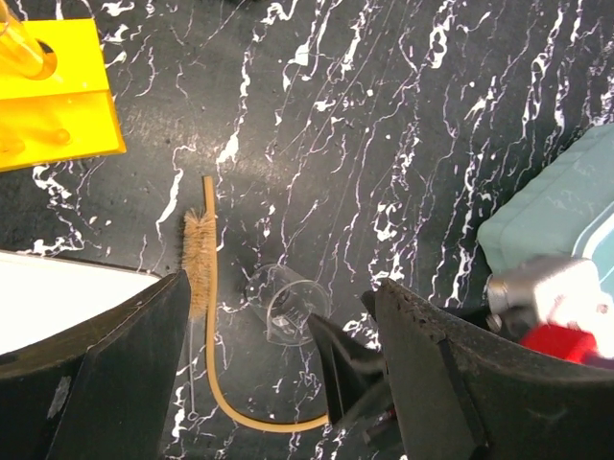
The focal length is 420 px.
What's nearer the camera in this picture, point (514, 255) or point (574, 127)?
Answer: Point (514, 255)
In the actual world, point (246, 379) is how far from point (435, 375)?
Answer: Roughly 35.2 centimetres
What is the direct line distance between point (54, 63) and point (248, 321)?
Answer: Roughly 26.9 centimetres
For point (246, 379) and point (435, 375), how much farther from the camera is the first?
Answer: Roughly 31.9 centimetres
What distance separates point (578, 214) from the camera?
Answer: Roughly 41.4 centimetres
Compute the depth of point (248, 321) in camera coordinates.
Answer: Roughly 40.1 centimetres
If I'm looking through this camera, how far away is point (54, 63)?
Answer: Roughly 22.1 centimetres
